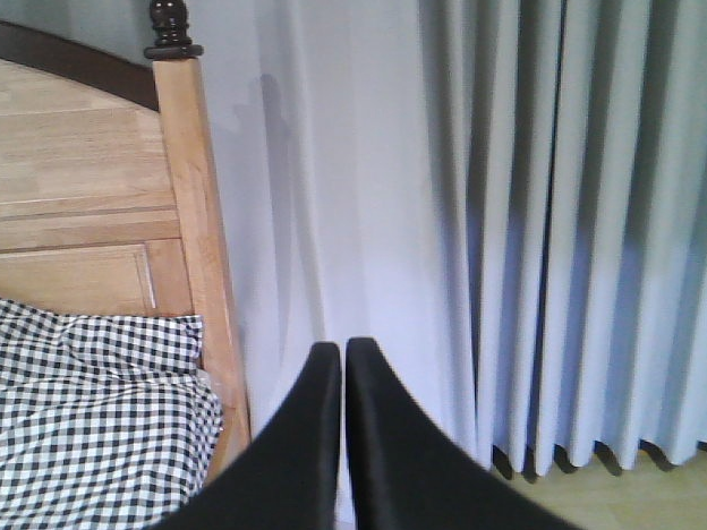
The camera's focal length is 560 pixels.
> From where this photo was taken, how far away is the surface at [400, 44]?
roughly 983 millimetres
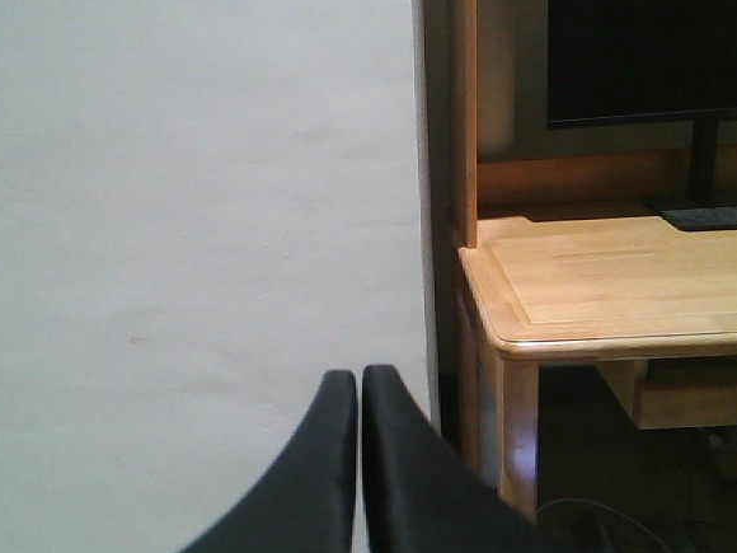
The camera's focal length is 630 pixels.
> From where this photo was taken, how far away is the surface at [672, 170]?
roughly 1055 millimetres
